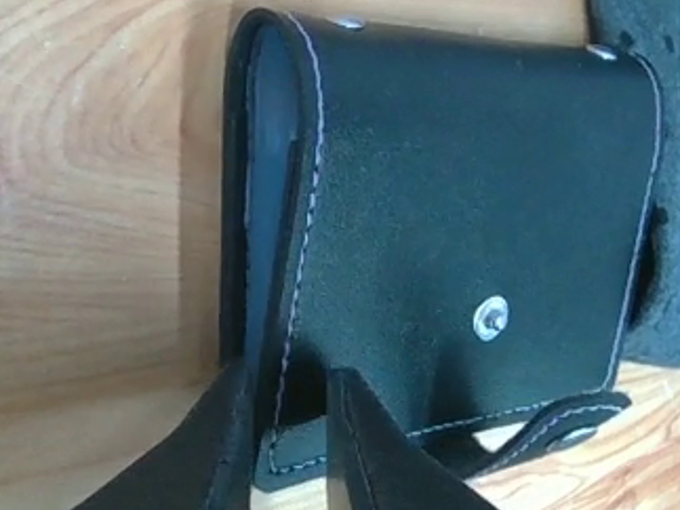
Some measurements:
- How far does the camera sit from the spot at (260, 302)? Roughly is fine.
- 15 centimeters
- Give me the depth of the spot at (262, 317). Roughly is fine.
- 15 centimeters
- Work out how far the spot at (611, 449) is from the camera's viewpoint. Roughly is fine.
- 26 centimeters
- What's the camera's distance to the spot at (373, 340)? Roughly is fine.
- 16 centimeters
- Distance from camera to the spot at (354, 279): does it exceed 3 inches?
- yes
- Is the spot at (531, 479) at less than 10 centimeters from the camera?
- no
